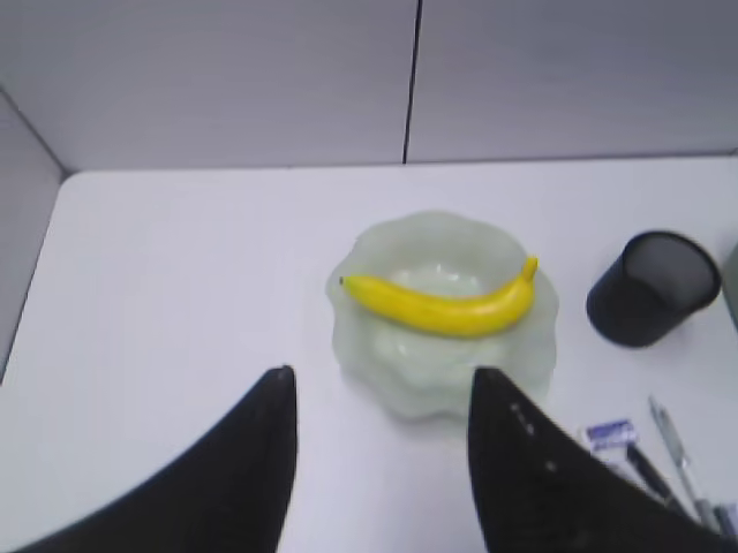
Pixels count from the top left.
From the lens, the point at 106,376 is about 55.1 centimeters away.
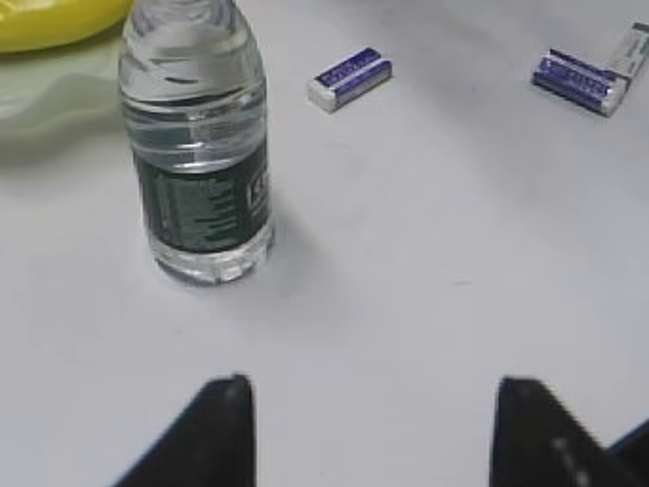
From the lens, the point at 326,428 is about 39.3 centimeters away.
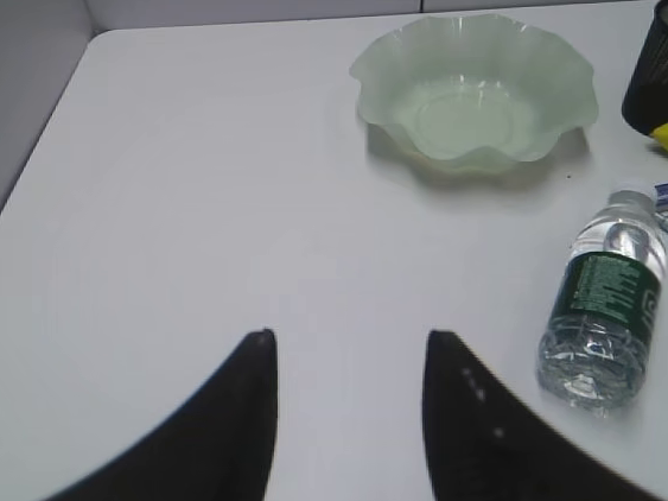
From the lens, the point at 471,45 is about 58.8 centimeters away.
